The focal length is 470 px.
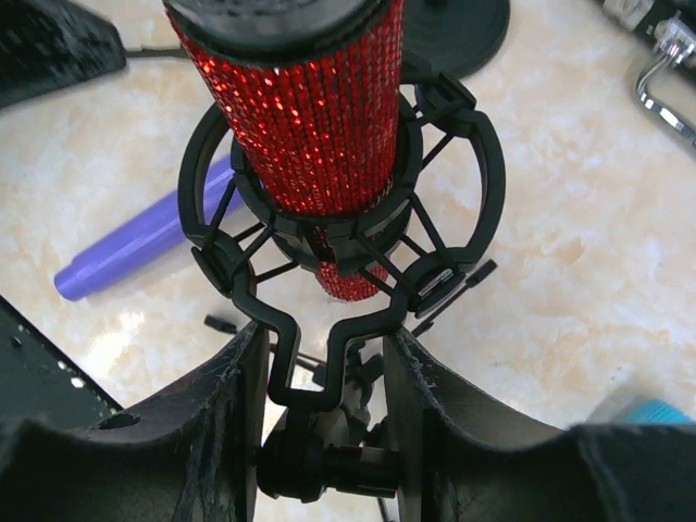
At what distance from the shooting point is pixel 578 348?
1.020 ft

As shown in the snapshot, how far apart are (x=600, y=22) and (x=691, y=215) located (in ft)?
0.503

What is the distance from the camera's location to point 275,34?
0.067 meters

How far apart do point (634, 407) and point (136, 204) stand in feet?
1.232

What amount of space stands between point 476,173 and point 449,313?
10.1cm

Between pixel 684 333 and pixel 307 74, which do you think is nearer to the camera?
pixel 307 74

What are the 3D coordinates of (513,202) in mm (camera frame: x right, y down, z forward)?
(115, -41, 329)

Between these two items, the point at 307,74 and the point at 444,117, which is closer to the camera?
the point at 307,74

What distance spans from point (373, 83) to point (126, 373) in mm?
321

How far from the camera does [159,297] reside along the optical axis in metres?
0.342

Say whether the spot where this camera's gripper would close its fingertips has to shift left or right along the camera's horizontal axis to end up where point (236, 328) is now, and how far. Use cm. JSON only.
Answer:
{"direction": "left", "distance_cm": 7.3}

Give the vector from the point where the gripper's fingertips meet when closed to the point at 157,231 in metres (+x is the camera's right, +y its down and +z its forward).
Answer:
(-0.121, -0.041, 0.162)

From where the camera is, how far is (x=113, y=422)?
0.073m

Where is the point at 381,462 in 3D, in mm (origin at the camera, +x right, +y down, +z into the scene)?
(8, 46, 107)

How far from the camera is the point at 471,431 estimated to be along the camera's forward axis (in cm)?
6.8

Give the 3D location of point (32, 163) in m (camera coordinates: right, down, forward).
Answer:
(-0.252, -0.078, 0.368)

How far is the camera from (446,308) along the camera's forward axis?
1.058ft

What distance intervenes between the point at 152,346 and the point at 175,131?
0.164 metres

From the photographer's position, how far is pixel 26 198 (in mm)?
364

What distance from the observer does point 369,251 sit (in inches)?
5.29

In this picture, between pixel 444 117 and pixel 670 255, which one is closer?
pixel 444 117

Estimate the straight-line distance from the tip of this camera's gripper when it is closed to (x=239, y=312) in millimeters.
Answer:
200

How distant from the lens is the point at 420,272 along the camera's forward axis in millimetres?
132

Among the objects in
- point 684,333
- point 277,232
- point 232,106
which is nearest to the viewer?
point 232,106

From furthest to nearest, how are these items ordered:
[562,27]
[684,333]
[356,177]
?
[562,27], [684,333], [356,177]

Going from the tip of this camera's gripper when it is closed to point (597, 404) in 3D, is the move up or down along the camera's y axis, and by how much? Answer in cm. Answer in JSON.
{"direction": "down", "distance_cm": 7.1}

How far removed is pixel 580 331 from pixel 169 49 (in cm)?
36.2
